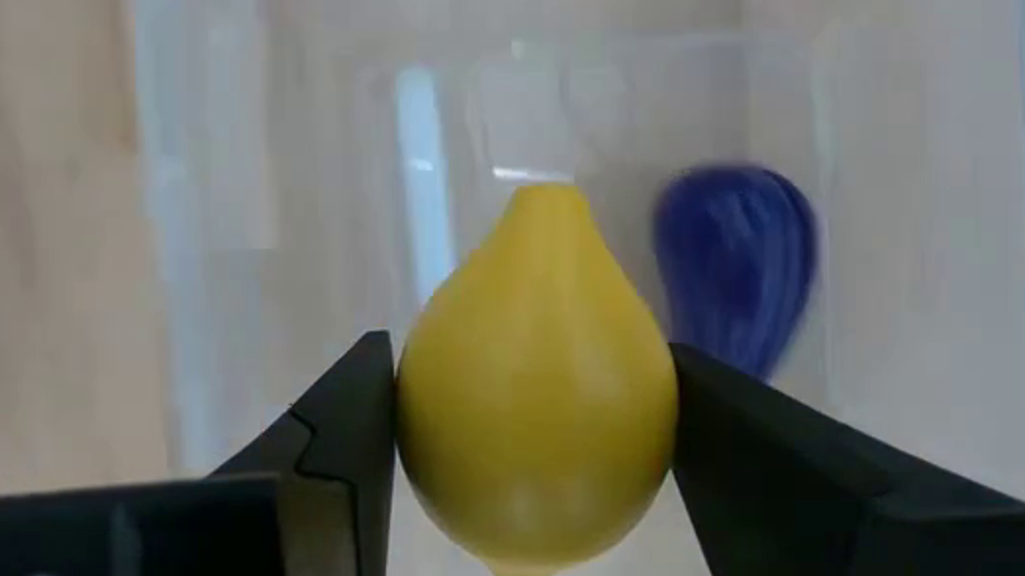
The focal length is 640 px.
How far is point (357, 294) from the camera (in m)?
0.191
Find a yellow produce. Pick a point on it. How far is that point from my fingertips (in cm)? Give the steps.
Where the fingertips would meet: at (536, 372), depth ≈ 10.9 cm
Yellow produce: at (537, 375), depth ≈ 8.2 cm
Ahead = object depth - fingertip depth = 8.2 - 10.9 = -2.7 cm
Right of the fingertips ≈ -0.2 cm
Down from the fingertips ≈ -0.4 cm
Straight-line distance = √(ahead² + right² + down²) = √((-2.7)² + (-0.2)² + (-0.4)²) = 2.7 cm
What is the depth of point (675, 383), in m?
0.093
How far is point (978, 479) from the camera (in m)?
0.162
